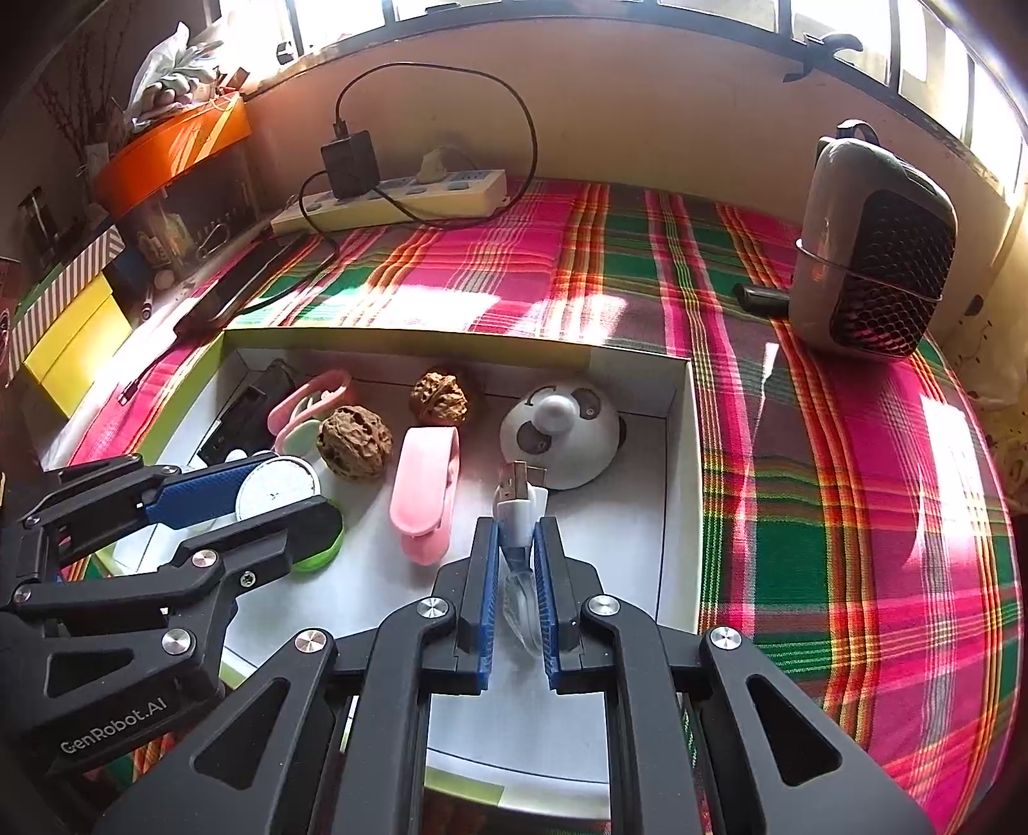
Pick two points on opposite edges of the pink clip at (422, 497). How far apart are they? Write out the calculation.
Physical size ≈ 4.8 cm
Opposite edges: (414, 561), (432, 427)
Size in the image = √((432 − 414)² + (561 − 427)²) = 135 px
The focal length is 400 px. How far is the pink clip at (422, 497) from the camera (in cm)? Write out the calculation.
Distance = focal length × physical size ÷ size in the image = 400 × 4.8 ÷ 135 = 14.2 cm
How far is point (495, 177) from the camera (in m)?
0.311
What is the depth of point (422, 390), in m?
0.150
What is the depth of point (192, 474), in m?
0.104
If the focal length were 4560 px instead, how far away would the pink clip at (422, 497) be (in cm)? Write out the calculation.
Distance = focal length × physical size ÷ size in the image = 4560 × 4.8 ÷ 135 = 162.1 cm
